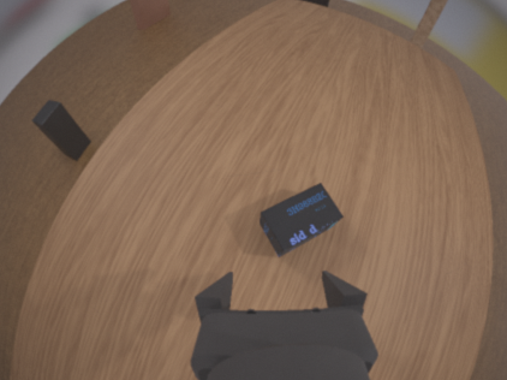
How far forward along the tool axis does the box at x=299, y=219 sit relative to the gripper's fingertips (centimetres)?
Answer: around 7.4 centimetres
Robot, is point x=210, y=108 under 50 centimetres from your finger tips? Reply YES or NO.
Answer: YES
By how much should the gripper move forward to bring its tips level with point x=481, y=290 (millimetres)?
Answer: around 48 millimetres
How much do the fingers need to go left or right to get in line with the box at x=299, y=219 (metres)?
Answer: right: 0.026 metres
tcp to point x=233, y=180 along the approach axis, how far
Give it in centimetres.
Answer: around 14.1 centimetres
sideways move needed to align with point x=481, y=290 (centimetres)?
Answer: right: 36.3 centimetres
